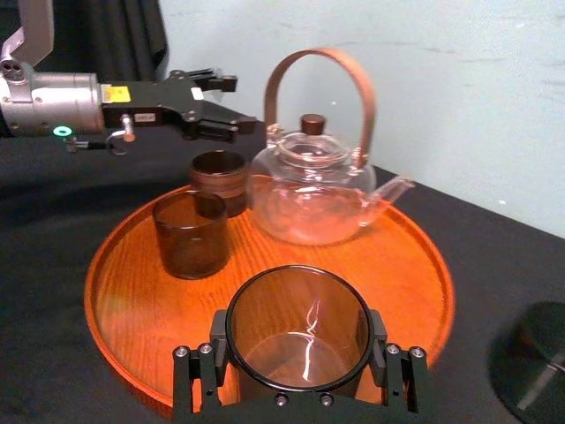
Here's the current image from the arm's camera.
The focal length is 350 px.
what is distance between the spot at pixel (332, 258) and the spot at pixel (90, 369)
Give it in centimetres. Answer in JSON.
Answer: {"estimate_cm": 22.9}
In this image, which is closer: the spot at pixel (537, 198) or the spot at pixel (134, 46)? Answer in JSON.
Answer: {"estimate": "spot at pixel (537, 198)"}
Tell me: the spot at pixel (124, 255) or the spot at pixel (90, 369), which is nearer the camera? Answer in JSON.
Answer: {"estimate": "spot at pixel (90, 369)"}
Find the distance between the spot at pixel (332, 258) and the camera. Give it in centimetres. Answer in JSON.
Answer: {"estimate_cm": 35.9}
